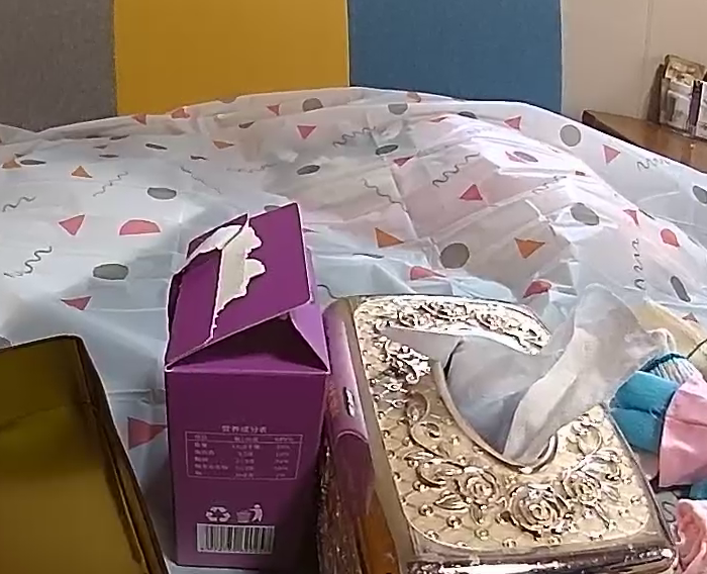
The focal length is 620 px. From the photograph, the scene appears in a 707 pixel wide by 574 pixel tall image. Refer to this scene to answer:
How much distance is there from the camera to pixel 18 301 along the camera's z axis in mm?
436

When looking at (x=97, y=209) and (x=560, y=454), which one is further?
(x=97, y=209)

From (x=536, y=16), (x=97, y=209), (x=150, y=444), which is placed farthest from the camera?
(x=536, y=16)

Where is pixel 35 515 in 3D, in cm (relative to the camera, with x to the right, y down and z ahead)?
(-16.0, 11.5, 27.0)

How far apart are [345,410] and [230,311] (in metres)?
0.058

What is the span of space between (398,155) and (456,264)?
215mm

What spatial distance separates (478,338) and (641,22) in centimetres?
136.0

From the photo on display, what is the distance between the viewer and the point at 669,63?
4.251 ft

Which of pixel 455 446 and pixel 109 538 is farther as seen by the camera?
pixel 109 538

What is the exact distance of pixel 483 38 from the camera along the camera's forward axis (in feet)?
3.230

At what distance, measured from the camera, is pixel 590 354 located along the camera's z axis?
0.660 ft

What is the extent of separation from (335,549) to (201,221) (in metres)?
0.450

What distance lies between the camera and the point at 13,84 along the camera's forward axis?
92.0 centimetres

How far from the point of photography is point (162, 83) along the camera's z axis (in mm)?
948

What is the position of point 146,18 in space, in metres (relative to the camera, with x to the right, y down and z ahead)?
(-0.311, -0.457, 0.921)

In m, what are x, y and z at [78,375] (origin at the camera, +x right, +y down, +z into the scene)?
(-0.160, 0.050, 0.335)

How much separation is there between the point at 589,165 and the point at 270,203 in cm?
45.1

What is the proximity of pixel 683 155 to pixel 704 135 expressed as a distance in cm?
28.5

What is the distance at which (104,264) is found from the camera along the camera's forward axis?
0.511 m

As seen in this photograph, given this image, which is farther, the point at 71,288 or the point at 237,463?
the point at 71,288

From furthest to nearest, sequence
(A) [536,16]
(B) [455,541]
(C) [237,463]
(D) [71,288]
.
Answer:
(A) [536,16]
(D) [71,288]
(C) [237,463]
(B) [455,541]

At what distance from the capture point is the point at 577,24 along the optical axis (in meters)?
1.261

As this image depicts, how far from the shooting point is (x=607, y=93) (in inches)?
52.44
